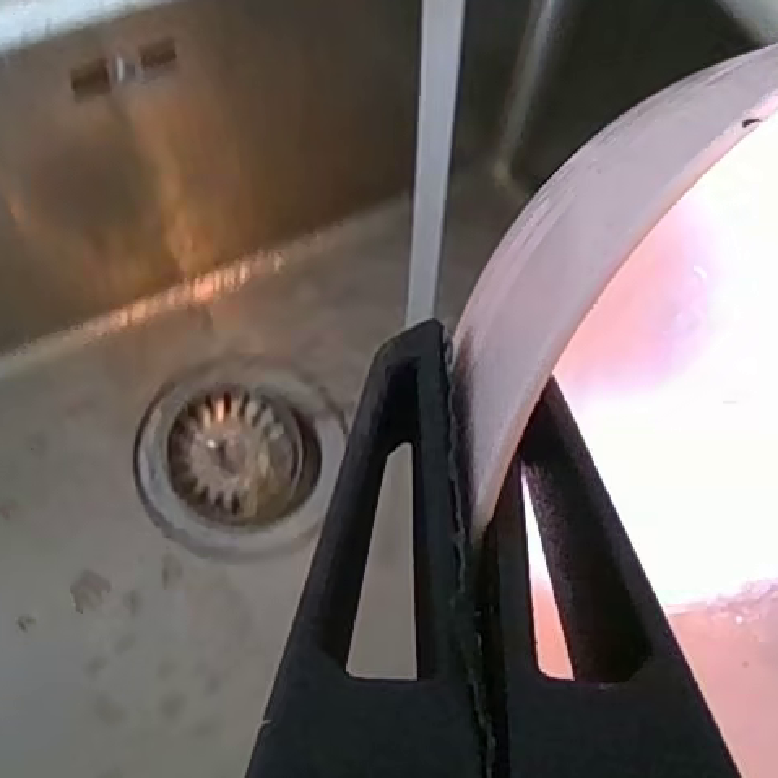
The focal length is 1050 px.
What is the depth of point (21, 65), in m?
0.429
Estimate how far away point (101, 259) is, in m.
0.548
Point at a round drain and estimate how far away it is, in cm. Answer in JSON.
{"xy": [237, 449], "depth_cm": 56.9}
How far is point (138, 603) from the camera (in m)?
0.528
